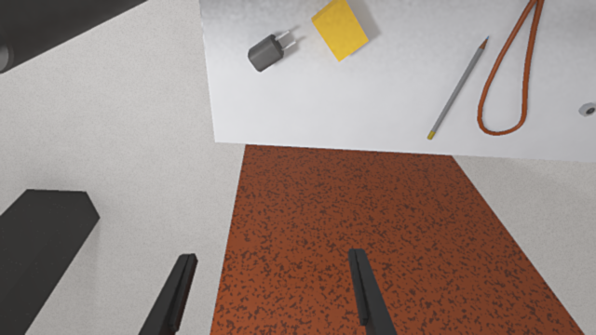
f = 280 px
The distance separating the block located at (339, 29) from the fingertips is 26 cm.
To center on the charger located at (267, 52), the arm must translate left.
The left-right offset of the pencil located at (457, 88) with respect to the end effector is 22 cm to the right.
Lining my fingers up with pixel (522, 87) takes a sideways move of 31 cm to the right.
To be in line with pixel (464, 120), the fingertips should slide 25 cm to the right.
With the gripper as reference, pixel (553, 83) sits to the right.
